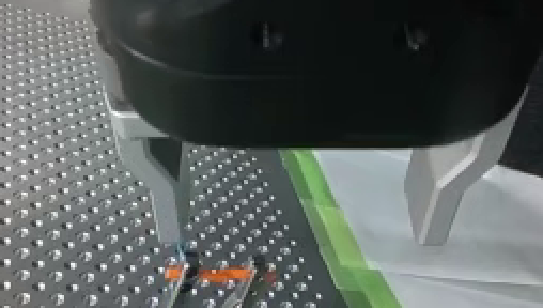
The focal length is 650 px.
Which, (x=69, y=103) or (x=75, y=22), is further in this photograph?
(x=75, y=22)

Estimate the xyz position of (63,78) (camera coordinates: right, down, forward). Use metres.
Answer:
(-0.199, -0.072, 0.623)

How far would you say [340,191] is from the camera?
24.90 inches

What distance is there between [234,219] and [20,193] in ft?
0.542

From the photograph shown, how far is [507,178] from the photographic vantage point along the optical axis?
2.779ft

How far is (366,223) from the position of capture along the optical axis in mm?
602

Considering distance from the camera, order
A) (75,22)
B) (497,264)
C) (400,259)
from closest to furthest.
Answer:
(400,259)
(497,264)
(75,22)

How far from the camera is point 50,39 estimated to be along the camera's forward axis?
682 mm

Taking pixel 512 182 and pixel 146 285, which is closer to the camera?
pixel 146 285

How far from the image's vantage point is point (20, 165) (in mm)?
492

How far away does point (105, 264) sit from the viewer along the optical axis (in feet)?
1.416

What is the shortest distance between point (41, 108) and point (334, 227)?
0.277m

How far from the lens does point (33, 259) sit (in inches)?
16.18

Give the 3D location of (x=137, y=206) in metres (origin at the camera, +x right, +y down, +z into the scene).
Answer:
(-0.103, 0.040, 0.497)

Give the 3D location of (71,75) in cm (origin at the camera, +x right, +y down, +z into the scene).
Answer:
(-19.4, -7.5, 63.1)

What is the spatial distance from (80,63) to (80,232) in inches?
10.37

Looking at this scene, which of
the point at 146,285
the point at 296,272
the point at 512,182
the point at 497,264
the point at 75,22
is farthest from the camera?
the point at 512,182

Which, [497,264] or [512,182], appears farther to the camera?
[512,182]

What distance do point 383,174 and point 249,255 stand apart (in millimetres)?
263

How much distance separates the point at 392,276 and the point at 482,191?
29.2cm

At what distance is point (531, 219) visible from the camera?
75.9 centimetres

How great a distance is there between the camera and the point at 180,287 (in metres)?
0.209

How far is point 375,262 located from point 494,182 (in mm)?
338
